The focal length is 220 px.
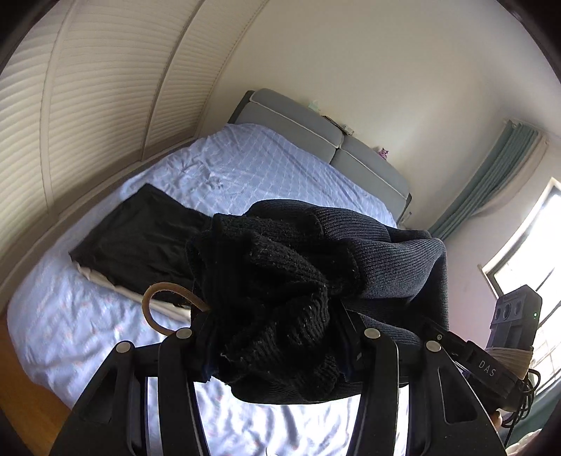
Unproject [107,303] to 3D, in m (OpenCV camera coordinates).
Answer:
(-0.373, 0.144, 0.346)

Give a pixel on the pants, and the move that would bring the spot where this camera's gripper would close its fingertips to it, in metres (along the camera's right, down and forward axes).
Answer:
[281, 280], offset (0.002, -0.015, -0.033)

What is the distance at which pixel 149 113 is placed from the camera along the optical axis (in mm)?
1121

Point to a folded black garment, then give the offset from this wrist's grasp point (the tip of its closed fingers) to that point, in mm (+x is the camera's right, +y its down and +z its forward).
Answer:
[140,238], offset (-295, -32, 266)

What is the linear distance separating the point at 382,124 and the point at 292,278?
227.5cm

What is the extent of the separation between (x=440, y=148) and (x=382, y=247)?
2.572 m

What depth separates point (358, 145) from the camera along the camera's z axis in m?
1.791

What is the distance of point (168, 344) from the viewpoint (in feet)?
0.221

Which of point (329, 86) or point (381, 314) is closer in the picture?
point (381, 314)

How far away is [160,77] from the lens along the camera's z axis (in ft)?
3.128

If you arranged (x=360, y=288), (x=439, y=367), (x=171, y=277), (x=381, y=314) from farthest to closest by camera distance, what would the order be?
(x=171, y=277), (x=381, y=314), (x=360, y=288), (x=439, y=367)

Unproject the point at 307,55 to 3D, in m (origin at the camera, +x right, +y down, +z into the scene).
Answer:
(0.278, -1.716, 1.484)

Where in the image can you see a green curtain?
(491, 182)

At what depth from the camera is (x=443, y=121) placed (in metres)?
1.548

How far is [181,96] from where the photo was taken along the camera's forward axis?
1353mm

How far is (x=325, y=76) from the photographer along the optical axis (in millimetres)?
1589

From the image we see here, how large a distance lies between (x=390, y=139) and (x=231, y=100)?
166.7cm

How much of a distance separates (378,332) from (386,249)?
0.050 meters

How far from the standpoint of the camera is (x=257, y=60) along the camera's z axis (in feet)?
5.117

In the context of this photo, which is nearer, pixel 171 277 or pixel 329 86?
pixel 171 277

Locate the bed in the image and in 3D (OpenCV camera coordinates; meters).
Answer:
(245, 168), at (-0.169, -0.359, 1.078)
